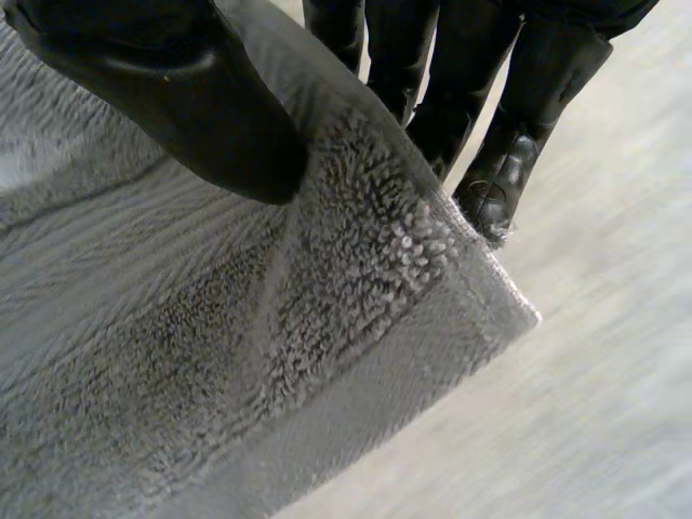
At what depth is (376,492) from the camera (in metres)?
0.514

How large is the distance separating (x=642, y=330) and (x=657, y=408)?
0.309 feet

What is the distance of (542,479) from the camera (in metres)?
0.506

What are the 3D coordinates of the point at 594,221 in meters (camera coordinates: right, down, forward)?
(0.306, -0.042, 0.514)

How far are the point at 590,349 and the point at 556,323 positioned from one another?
0.170ft

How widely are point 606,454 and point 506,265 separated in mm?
255

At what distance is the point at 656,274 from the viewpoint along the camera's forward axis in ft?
1.671

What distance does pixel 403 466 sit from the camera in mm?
513

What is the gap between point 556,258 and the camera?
0.514 meters

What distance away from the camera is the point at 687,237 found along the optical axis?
0.509m

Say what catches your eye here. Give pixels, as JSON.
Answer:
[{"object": "towel", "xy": [217, 325]}]

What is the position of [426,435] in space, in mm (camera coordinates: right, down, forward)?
(102, 217, 513)

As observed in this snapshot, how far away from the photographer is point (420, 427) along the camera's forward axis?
514 millimetres

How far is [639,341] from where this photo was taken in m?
0.508

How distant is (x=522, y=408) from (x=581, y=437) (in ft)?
0.255
